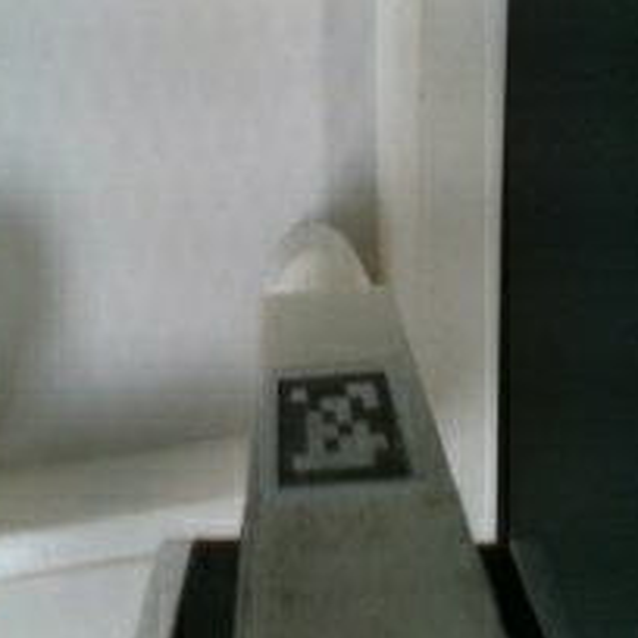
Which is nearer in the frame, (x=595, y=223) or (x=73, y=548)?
(x=73, y=548)

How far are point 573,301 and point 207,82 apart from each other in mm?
118

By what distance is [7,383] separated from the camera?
0.147 metres

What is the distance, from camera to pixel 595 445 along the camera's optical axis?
163 mm

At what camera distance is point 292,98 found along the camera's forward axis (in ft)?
0.462

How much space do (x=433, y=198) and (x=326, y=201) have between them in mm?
35

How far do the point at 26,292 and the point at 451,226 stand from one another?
12.0 centimetres

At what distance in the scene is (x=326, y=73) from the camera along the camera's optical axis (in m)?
0.140

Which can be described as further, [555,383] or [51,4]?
[555,383]

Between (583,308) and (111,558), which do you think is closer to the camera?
(111,558)

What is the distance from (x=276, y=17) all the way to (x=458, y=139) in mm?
54

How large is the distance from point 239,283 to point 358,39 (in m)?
0.052

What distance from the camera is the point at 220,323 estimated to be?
14.8cm

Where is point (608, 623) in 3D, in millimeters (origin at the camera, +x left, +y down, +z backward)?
(-100, 59, -172)

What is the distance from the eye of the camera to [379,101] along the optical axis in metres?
0.140

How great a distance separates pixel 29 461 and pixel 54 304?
2.9cm

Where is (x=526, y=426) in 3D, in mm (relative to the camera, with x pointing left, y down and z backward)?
(-67, 20, -161)

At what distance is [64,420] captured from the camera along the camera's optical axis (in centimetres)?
14.9

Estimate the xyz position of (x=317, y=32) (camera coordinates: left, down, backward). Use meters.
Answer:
(0.000, -0.045, -0.139)

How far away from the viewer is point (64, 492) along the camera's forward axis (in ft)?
0.457

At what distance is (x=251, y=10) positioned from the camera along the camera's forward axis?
13.7 centimetres
